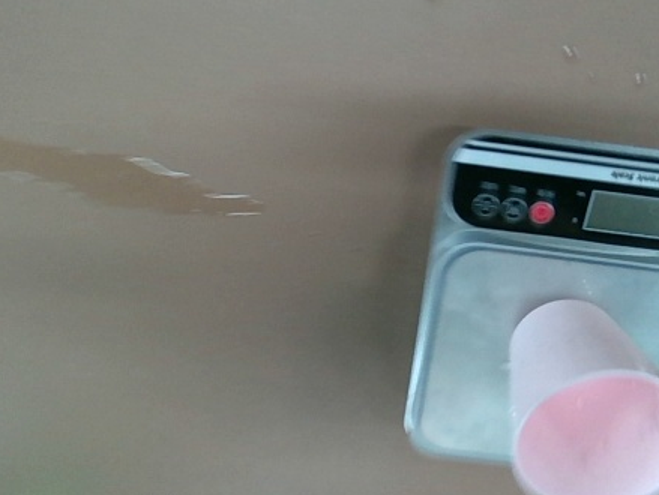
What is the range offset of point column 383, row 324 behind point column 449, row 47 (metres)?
0.07

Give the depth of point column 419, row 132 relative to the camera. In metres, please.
0.31

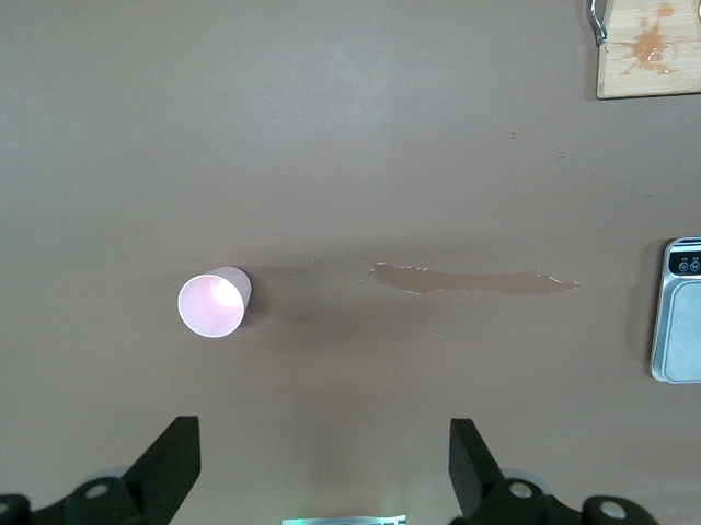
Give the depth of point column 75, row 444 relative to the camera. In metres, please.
0.63

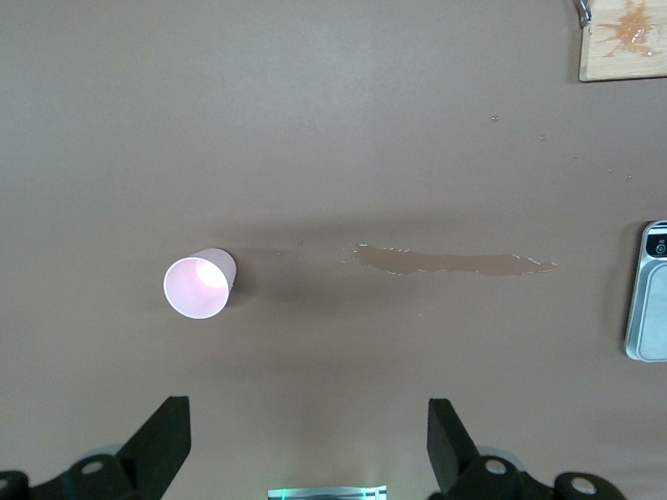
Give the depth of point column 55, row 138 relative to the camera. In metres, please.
0.50

